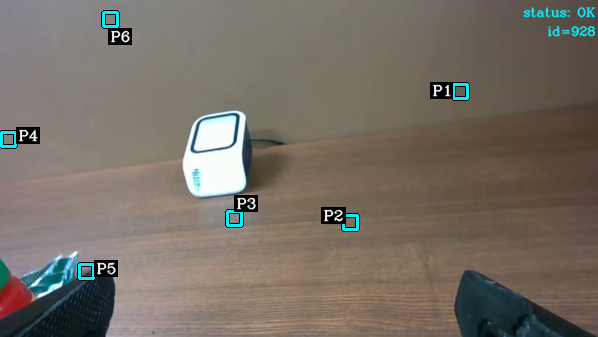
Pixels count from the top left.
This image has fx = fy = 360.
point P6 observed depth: 21.7 inches
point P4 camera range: 26.7 inches
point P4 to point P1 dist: 33.1 inches
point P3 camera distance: 18.0 inches
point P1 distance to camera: 22.3 inches
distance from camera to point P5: 16.3 inches
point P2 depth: 16.2 inches
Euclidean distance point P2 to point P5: 12.5 inches
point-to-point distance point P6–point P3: 15.3 inches
